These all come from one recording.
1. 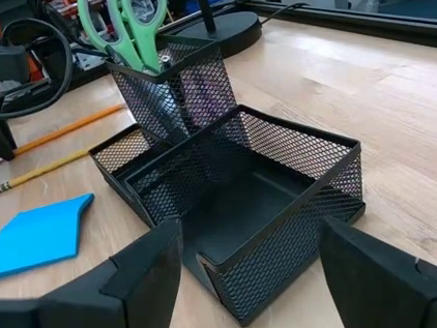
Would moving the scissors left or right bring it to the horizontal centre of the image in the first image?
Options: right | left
right
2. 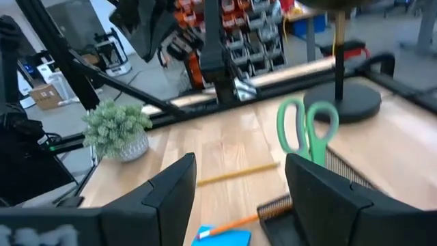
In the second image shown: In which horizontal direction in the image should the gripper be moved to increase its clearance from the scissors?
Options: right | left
left
